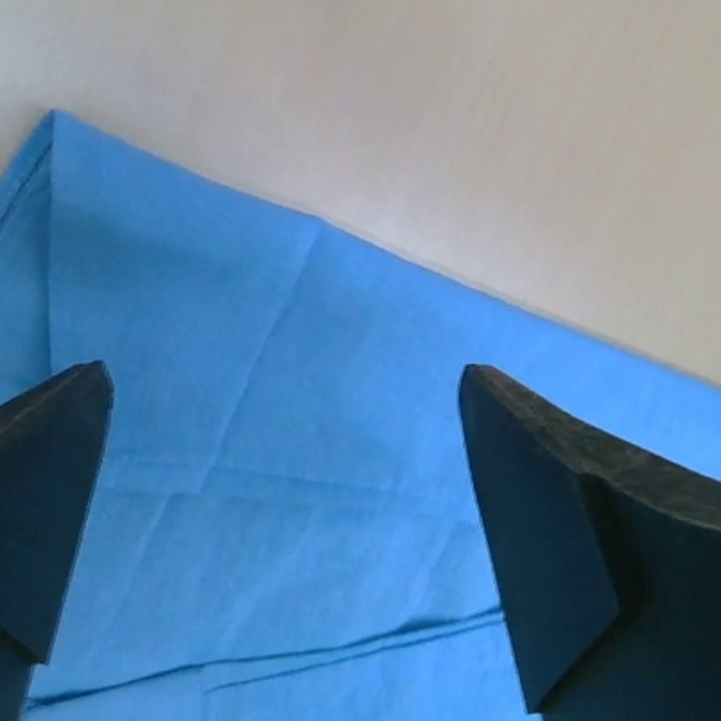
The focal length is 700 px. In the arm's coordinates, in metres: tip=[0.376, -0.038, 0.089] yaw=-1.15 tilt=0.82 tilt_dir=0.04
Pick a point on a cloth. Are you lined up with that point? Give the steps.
Cloth: pixel (282, 560)
Spot straight below the gripper: (210, 325)
Error right in the picture ≈ 0.023 m
Error up in the picture ≈ -0.083 m
Picture right, in the arm's axes = (cos(yaw), sin(yaw)) = (cos(-1.15), sin(-1.15)) = (0.408, -0.913)
Picture up, in the arm's axes = (-sin(yaw), cos(yaw)) = (0.913, 0.408)
Move = error right × picture right + error up × picture up = 0.023 × (0.408, -0.913) + (-0.083) × (0.913, 0.408) = (-0.066, -0.055) m
New position = tip + move = (0.376, -0.038) + (-0.066, -0.055) = (0.310, -0.093) m
Length of the move = √((-0.066)² + (-0.055)²) = 0.086 m
Lined up (within 0.02 m)? 0.086 ≥ 0.02, so no
